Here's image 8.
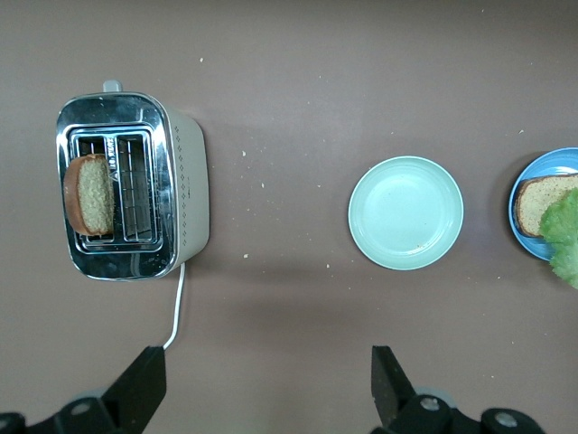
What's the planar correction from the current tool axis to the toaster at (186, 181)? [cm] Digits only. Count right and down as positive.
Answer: (-14.2, -8.9)
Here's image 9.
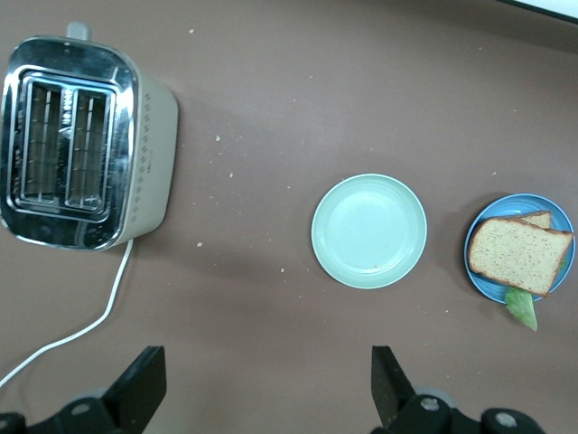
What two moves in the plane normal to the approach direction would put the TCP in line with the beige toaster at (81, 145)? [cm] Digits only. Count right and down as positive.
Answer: (-24.6, -13.1)
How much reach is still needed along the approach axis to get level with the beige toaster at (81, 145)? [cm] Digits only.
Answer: 27.0
